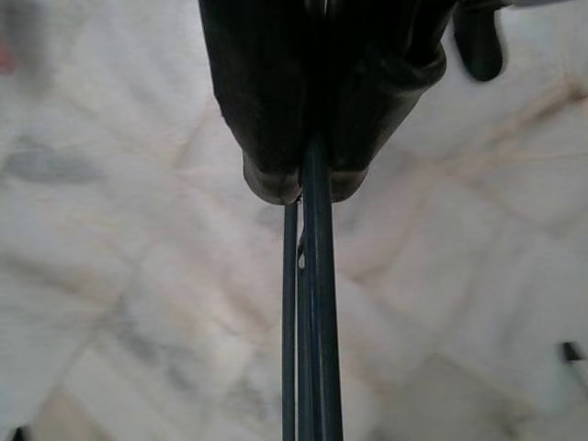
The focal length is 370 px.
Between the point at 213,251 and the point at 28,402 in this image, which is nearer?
the point at 213,251

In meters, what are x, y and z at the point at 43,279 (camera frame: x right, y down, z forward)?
(-0.535, 0.115, 0.777)

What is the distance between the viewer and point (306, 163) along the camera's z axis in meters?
0.070

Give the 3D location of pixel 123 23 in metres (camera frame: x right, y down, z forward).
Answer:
(-0.299, -0.356, 0.638)

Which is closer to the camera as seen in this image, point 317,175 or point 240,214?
point 317,175

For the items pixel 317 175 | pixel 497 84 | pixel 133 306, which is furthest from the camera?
pixel 133 306

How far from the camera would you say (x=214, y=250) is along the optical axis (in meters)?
0.679

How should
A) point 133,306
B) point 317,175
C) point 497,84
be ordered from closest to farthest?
point 317,175 < point 497,84 < point 133,306

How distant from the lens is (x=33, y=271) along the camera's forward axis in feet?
2.566

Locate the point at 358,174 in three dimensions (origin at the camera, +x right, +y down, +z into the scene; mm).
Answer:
(14, -12, 82)

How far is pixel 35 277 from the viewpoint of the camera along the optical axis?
783mm

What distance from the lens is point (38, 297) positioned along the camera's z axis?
2.587ft

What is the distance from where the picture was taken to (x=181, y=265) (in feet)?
2.263

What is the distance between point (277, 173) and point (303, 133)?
1.2 centimetres

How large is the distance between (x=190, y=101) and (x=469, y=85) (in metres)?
0.477

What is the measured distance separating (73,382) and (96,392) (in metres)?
0.060

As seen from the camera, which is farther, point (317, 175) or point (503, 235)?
point (503, 235)

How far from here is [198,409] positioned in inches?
28.62

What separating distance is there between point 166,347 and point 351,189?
724mm

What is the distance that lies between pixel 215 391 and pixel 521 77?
78.7cm

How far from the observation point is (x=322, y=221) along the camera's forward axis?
0.067m

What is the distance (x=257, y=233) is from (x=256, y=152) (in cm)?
60.1

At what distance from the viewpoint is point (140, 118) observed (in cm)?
65.8
